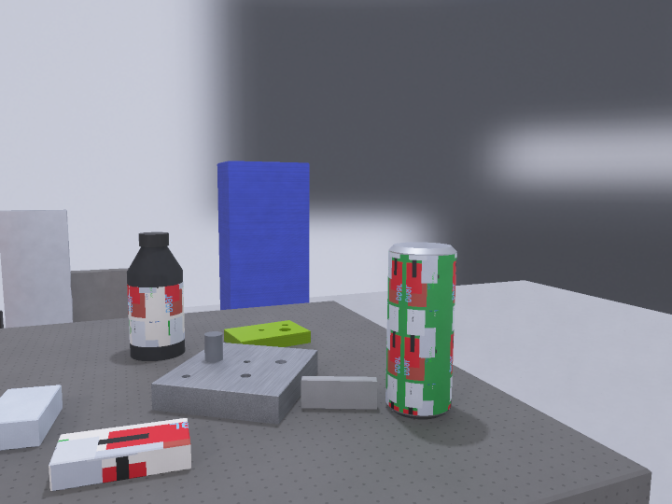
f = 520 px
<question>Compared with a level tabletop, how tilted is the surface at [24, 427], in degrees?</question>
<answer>90 deg</answer>
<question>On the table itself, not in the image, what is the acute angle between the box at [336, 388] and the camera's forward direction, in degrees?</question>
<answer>89 deg</answer>
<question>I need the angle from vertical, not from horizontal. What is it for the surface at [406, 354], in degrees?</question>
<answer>0 deg</answer>
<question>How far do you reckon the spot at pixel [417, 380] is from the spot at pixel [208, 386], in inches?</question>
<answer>6.4 inches</answer>
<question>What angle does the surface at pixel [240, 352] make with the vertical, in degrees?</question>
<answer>90 deg</answer>
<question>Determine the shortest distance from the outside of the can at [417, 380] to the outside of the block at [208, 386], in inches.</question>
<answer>2.9 inches</answer>
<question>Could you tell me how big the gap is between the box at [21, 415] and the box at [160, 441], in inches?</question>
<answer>1.1 inches</answer>
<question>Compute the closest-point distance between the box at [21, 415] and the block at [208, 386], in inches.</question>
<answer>2.8 inches</answer>
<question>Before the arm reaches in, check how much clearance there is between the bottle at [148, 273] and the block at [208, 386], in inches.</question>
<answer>1.9 inches</answer>
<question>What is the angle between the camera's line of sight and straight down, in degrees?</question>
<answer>83 deg</answer>
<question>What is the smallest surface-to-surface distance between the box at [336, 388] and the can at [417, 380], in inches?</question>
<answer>0.3 inches</answer>
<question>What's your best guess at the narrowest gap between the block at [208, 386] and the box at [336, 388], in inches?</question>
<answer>0.3 inches</answer>
